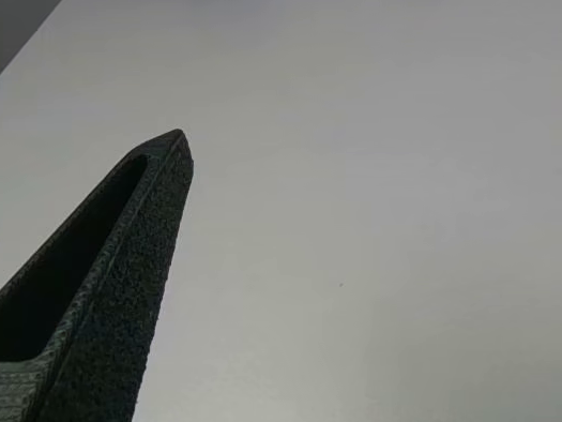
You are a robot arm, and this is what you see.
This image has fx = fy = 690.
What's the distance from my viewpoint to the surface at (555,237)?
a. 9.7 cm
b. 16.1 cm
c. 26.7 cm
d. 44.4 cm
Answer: c. 26.7 cm
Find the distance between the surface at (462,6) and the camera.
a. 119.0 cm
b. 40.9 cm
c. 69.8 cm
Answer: b. 40.9 cm
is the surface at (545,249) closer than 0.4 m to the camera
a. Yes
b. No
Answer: a. Yes
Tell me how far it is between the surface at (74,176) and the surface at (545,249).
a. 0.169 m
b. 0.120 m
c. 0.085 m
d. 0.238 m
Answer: d. 0.238 m
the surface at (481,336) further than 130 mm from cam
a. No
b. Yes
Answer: b. Yes
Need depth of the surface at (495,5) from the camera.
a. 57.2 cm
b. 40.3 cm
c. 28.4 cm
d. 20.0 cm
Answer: b. 40.3 cm
